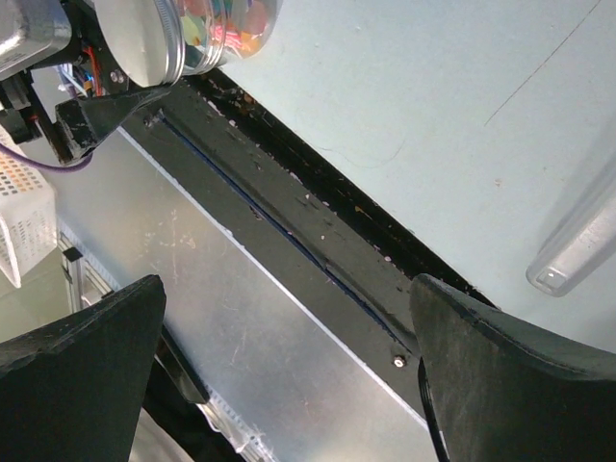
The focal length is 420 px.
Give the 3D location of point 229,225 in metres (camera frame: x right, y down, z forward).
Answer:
(-0.083, -0.005, 0.433)

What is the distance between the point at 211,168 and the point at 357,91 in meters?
0.182

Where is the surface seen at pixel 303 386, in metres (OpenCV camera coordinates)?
(-0.006, 0.186, 0.494)

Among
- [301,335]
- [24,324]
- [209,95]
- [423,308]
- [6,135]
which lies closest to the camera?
[423,308]

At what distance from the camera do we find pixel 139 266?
63.1 cm

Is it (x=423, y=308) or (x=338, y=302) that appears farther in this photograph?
(x=338, y=302)

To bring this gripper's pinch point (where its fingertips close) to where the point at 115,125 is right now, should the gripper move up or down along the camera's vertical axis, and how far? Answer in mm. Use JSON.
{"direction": "up", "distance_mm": 75}

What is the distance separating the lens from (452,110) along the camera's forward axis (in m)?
0.253

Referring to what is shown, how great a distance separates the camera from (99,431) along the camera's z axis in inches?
3.82

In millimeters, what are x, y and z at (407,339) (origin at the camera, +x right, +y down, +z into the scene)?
(84, 92, 355)

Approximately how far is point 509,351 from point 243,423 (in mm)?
659

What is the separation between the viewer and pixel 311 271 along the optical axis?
38.9cm

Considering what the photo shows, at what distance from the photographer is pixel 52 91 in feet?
1.794

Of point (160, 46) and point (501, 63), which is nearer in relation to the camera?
point (501, 63)

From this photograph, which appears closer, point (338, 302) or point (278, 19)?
point (278, 19)

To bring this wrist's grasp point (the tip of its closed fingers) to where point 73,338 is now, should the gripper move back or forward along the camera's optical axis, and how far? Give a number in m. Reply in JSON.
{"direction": "back", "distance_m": 0.062}

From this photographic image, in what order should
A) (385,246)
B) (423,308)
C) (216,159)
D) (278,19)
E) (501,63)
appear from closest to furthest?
(423,308) → (501,63) → (278,19) → (385,246) → (216,159)

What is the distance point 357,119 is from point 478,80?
0.084 metres

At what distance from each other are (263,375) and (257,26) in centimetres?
42.2

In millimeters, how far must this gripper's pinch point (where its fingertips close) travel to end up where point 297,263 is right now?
246

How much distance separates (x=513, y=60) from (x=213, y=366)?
56.5 cm

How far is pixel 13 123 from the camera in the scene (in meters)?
0.206

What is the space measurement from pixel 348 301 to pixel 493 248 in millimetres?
140

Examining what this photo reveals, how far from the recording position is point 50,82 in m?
0.540

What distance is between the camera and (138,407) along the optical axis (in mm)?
121

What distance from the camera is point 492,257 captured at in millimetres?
281

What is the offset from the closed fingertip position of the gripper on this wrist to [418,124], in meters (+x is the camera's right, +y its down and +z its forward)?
(0.079, -0.086, 0.120)
